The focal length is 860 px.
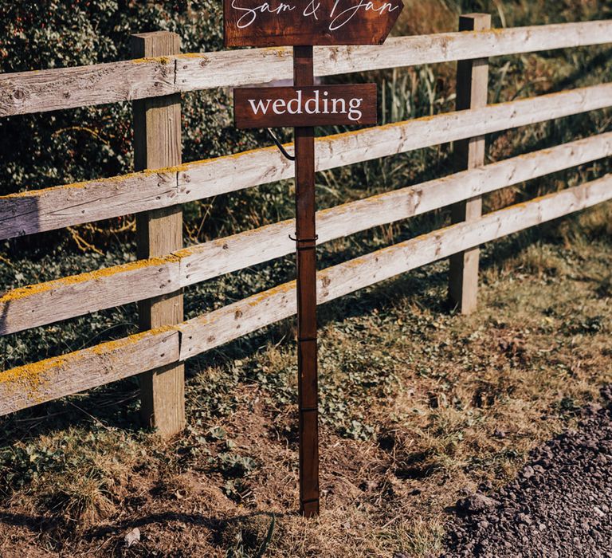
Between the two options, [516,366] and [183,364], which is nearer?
[183,364]

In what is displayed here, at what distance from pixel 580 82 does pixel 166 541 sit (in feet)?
21.3

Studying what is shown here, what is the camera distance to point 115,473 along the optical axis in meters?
3.91

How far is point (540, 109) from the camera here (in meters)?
5.96

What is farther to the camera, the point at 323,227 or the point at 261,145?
the point at 261,145

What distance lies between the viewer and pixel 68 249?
5938 millimetres

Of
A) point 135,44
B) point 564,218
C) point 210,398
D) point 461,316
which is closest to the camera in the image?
point 135,44

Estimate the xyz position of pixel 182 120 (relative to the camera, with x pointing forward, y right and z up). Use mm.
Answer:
(5785, -827, 1063)

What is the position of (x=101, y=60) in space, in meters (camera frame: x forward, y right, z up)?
(5.61, -1.33, 1.42)

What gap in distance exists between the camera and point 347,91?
10.8ft

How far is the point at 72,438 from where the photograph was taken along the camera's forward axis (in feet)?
13.5

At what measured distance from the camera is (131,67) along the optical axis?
3631 millimetres

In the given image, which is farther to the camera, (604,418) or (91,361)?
(604,418)

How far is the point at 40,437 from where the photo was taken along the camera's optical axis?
4121 mm

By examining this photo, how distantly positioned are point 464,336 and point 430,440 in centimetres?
137

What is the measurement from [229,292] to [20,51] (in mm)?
1940

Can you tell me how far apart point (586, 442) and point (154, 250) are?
2358mm

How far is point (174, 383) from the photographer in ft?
13.9

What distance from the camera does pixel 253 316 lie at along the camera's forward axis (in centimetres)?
440

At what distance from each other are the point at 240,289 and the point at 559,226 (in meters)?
3.04

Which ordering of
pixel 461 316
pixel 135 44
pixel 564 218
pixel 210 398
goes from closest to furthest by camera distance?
pixel 135 44
pixel 210 398
pixel 461 316
pixel 564 218

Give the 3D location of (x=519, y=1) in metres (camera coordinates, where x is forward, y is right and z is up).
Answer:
(9.62, 2.38, 3.10)

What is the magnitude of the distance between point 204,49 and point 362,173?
1.81 metres
